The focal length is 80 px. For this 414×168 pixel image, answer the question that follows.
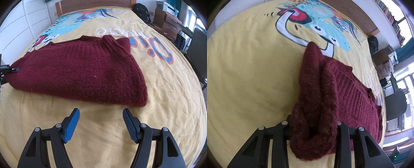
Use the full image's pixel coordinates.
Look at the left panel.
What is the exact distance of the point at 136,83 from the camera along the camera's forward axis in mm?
127

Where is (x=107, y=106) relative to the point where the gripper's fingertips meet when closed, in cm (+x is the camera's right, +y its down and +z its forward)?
(1.0, -0.3, 1.6)

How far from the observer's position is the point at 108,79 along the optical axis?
14.0 centimetres

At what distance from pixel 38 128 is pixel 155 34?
0.718m

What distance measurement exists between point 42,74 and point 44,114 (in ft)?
0.320

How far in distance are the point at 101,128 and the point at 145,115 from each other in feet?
0.284

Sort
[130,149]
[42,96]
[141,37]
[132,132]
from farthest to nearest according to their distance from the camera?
1. [141,37]
2. [42,96]
3. [130,149]
4. [132,132]

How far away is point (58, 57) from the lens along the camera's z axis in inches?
7.37

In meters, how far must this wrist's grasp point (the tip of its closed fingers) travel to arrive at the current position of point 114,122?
0.030

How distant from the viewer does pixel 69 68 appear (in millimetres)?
160

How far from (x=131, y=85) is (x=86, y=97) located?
0.080 m

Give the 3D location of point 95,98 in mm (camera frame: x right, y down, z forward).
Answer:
(-11, 18, 134)

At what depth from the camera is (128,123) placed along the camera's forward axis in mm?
85

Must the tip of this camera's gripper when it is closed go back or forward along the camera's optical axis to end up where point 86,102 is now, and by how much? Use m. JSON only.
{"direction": "forward", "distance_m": 0.022}

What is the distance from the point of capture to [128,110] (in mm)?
101

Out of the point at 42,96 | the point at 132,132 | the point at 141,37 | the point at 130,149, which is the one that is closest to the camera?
the point at 132,132

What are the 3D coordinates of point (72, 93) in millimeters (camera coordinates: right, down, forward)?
(-55, 10, 138)

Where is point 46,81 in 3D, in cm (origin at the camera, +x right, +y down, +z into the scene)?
(-12.2, -1.5, 14.3)

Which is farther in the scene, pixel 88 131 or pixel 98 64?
pixel 98 64

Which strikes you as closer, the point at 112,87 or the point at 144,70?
the point at 112,87

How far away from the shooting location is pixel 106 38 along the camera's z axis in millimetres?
207

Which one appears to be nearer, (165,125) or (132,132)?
(132,132)

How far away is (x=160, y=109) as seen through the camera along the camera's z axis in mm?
132

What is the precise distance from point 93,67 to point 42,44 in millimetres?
470

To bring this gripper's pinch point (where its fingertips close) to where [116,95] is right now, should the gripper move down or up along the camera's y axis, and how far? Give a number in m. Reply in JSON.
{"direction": "up", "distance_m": 0.024}

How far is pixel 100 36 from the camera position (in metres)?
0.293

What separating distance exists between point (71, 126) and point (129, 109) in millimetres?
106
